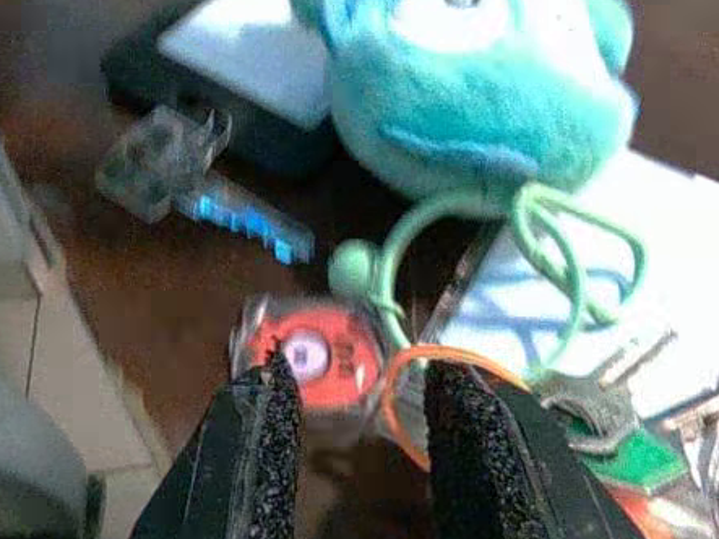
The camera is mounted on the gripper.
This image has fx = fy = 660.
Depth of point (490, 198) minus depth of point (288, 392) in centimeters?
I'd say 4.4 cm.
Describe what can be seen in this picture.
Two dark gripper fingers reach over a brown surface cluttered with a teal plush toy with a face, a key with a blue blade, a red round item in a clear case, looped green and orange cords, and some white items.
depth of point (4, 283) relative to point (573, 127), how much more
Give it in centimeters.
It's 70.9 cm farther away.
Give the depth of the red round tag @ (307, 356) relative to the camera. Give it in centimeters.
It's 13.9 cm away.
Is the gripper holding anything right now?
It doesn't seem to be gripping anything, as its two dark fingers are apart with a gap between them.
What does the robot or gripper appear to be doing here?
It seems to be reaching into a pile of small items, perhaps to pick one up, though which one isn't clear.
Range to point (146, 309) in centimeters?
It's about 14.4 cm away.
